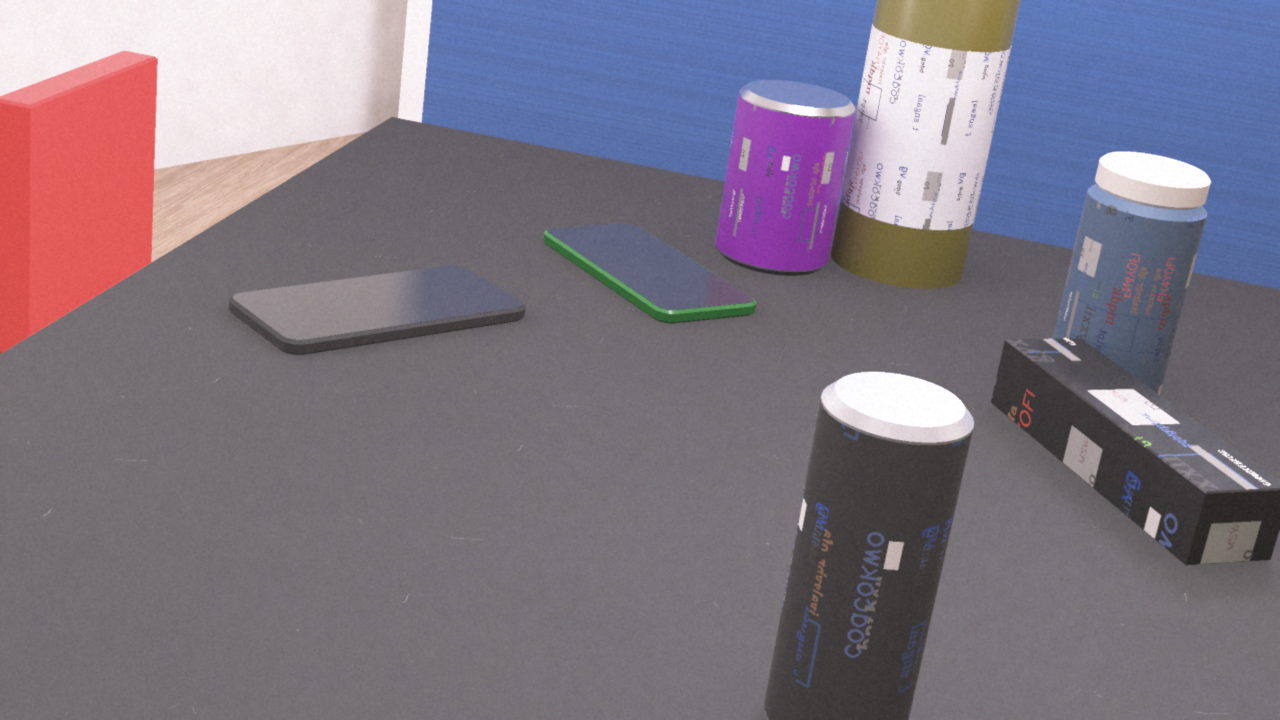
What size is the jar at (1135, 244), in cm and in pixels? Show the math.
Actual size ≈ 11.3 cm
Endpoints: (1106, 356), (1159, 156)
Apparent size = √((1159 - 1106)² + (356 - 156)²) = 207 px
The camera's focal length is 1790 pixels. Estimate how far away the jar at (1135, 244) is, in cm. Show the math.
Distance = focal length × actual size / apparent size = 1790 × 11.3 / 207 = 97.7 cm
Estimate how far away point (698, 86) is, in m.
1.412
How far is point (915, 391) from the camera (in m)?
0.624
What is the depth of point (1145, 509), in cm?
85.8
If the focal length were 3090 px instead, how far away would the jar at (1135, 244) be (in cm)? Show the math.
Distance = focal length × actual size / apparent size = 3090 × 11.3 / 207 = 168.7 cm
